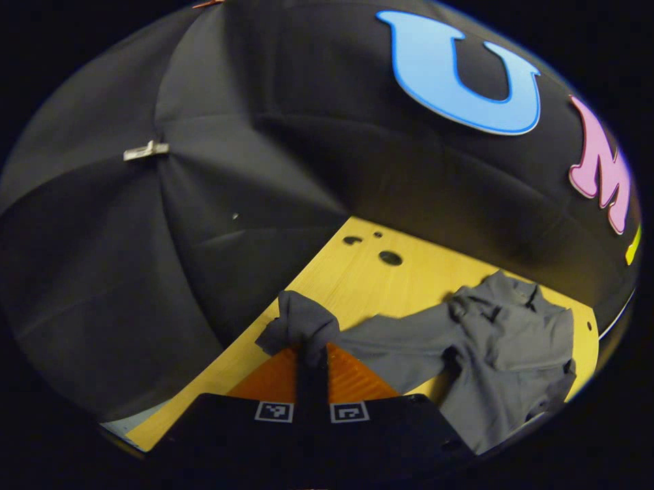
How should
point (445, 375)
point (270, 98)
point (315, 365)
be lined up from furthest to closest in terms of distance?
point (270, 98)
point (445, 375)
point (315, 365)

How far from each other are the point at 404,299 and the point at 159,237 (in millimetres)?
543

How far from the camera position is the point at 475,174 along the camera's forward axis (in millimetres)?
326

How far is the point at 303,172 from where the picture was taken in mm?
477

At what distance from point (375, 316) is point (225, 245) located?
420 millimetres

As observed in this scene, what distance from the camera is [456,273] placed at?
0.44 m

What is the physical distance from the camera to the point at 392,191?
1.464 ft

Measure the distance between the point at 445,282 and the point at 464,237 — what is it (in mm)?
140

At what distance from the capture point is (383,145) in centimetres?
36.8

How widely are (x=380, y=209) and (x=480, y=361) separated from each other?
1.367 ft

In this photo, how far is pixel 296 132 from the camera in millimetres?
403

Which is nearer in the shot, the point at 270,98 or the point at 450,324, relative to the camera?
the point at 450,324

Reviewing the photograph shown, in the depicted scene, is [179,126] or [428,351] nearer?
[428,351]

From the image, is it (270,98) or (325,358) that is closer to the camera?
(325,358)

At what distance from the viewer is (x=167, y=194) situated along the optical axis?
38.2 cm

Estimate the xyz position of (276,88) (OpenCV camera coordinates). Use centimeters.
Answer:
(-9.7, -37.4, 33.5)

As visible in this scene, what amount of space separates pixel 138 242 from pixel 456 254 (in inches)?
30.06

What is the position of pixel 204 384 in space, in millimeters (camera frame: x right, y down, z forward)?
(-152, 201, 189)

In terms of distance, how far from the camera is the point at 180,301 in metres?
0.48

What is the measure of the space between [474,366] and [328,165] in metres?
0.50

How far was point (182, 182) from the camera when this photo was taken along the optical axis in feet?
1.28

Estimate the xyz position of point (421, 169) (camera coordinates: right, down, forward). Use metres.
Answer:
(0.185, -0.166, 0.375)

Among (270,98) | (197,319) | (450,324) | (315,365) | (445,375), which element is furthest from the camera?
(197,319)
